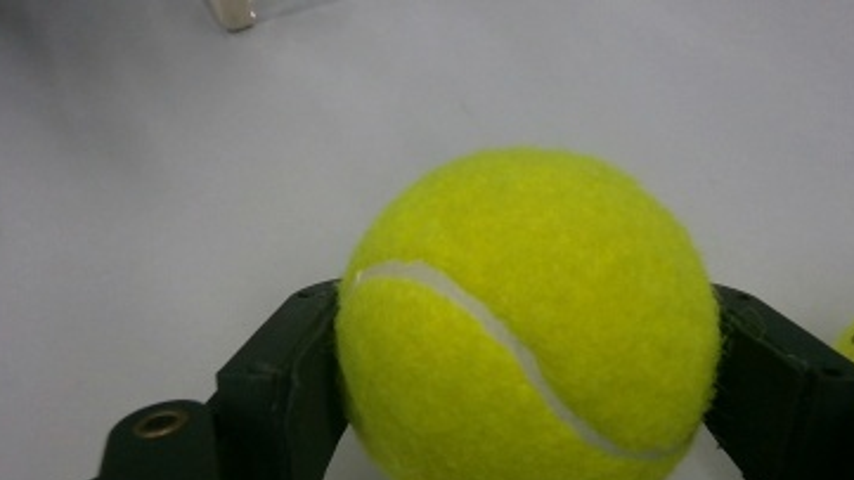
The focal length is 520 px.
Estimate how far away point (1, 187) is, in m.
0.156
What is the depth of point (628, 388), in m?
0.065
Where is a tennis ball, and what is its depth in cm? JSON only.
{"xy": [528, 325], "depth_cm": 6.4}
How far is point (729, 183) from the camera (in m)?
0.179
